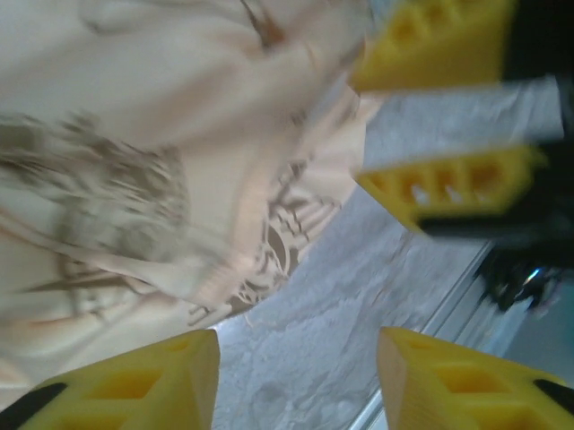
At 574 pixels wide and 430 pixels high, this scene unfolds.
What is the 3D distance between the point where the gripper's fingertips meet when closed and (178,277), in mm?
66

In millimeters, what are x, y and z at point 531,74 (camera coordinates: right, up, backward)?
(90, 53, -130)

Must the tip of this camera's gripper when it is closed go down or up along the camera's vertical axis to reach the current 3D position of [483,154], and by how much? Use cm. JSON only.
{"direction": "up", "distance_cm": 5.3}

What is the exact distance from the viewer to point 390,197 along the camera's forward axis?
0.124 metres

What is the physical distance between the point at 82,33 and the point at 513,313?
502 millimetres

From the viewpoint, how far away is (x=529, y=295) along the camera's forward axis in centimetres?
44.8

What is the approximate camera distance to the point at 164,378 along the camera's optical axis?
65 mm

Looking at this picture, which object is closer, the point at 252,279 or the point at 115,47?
the point at 115,47

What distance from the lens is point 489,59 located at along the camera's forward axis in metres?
0.128

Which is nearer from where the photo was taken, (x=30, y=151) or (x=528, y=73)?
(x=30, y=151)

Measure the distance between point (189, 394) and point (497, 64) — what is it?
148 mm

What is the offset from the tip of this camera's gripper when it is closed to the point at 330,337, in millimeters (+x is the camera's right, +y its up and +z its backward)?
(28, -58, -175)

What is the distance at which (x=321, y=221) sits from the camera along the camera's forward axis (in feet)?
0.746

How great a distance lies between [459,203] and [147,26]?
0.120m

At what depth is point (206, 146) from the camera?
0.147 metres

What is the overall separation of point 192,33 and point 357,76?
0.066 m

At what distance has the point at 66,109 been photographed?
4.37 inches

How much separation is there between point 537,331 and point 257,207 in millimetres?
491

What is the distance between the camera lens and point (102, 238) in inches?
4.80

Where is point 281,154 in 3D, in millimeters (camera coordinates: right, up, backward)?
(-5, 29, -169)

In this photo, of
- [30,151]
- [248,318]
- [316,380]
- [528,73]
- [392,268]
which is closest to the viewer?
[30,151]

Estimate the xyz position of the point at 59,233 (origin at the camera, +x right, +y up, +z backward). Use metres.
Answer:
(-0.077, -0.006, -0.116)

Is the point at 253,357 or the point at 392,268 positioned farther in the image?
the point at 392,268

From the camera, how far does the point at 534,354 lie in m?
0.465

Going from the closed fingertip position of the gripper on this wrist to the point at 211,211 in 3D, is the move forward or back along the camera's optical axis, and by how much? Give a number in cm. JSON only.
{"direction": "forward", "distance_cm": 5.2}

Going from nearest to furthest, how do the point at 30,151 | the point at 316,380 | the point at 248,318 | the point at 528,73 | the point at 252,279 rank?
the point at 30,151 < the point at 528,73 < the point at 252,279 < the point at 248,318 < the point at 316,380

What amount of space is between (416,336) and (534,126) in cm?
50.5
